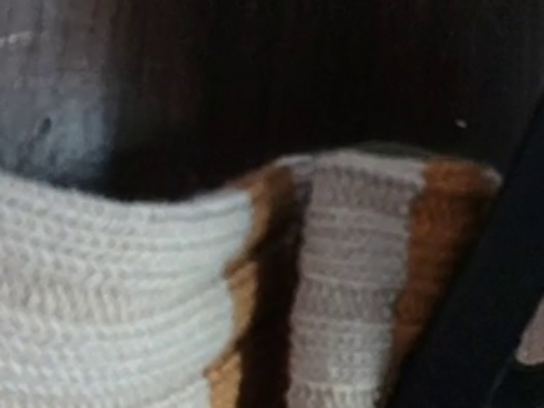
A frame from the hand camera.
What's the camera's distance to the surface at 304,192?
About 0.079 m.
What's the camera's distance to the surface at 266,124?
About 0.078 m.
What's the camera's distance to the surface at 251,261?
About 0.081 m.
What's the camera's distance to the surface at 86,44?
About 0.061 m.
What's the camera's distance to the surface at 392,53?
About 0.091 m.
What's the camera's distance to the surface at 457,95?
About 0.103 m.
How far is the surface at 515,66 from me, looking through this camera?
About 0.115 m.
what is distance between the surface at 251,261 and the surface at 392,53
About 0.038 m.
